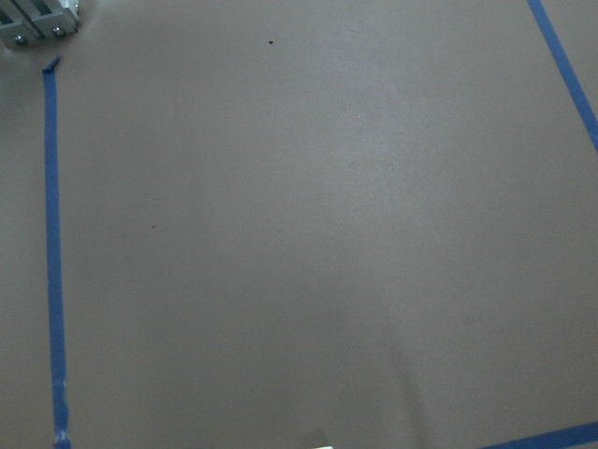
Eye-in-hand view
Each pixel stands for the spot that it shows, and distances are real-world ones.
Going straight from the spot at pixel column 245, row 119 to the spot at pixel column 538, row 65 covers 228 millimetres.
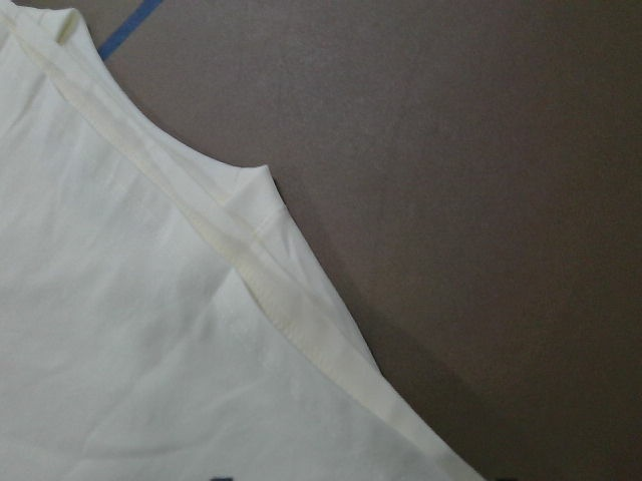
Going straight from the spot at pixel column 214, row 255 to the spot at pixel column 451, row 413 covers 122 millimetres.
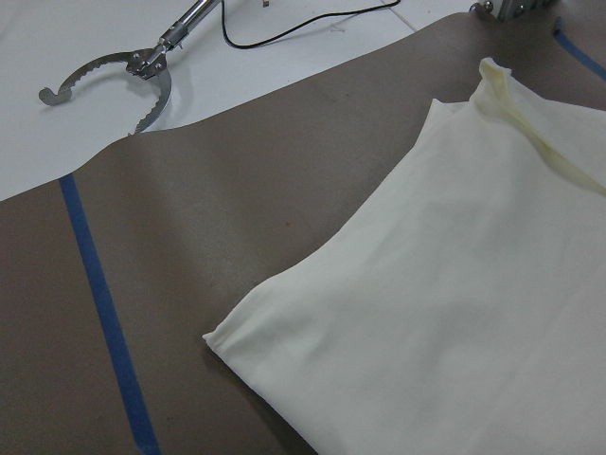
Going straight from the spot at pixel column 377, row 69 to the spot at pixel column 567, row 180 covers 165 millimetres.
